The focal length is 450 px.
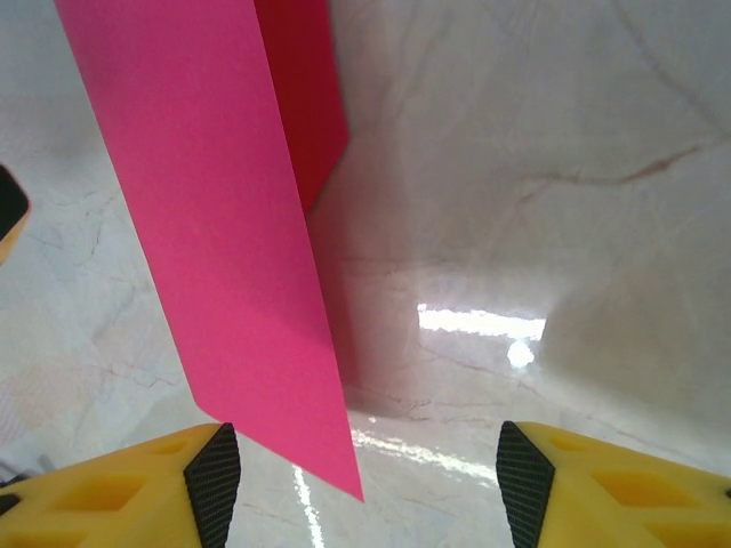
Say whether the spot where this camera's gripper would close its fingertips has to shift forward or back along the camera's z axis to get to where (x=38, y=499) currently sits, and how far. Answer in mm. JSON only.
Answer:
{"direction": "back", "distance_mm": 31}

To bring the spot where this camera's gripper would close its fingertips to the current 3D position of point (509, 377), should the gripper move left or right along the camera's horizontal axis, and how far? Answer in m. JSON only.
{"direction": "right", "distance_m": 0.036}

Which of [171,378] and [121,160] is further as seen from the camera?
[171,378]

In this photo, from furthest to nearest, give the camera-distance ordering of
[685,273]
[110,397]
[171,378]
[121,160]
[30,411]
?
[30,411] > [110,397] > [171,378] > [121,160] > [685,273]

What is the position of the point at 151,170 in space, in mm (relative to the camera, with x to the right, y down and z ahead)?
(-66, -33, 140)

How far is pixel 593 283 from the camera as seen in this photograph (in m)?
0.09

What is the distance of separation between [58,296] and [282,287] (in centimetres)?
17.3

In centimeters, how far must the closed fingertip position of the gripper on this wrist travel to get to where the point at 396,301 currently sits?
4.1

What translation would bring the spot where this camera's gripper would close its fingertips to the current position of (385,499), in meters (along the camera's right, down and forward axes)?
(0.007, 0.042, 0.062)

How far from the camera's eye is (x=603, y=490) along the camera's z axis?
63mm

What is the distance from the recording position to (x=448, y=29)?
90 millimetres

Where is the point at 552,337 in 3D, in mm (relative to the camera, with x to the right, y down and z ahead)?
(44, 14, 102)

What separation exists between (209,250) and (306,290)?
39 mm

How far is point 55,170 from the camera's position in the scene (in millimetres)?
188

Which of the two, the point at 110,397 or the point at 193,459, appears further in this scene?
the point at 110,397

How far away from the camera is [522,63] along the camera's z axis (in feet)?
0.28

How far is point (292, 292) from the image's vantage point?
0.400ft

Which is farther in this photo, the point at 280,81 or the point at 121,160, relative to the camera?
the point at 121,160

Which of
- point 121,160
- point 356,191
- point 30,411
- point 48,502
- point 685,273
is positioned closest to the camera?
point 48,502

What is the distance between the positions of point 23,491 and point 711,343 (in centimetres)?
12.0

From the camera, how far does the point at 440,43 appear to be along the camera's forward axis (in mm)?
92

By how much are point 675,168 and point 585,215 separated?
0.02 meters

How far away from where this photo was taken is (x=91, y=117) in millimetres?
161

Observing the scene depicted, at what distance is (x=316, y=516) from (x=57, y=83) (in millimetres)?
194

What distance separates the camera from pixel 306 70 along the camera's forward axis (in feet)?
0.33

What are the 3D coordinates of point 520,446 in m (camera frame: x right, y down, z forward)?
(0.029, 0.031, 0.081)

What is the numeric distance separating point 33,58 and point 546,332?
0.20 m
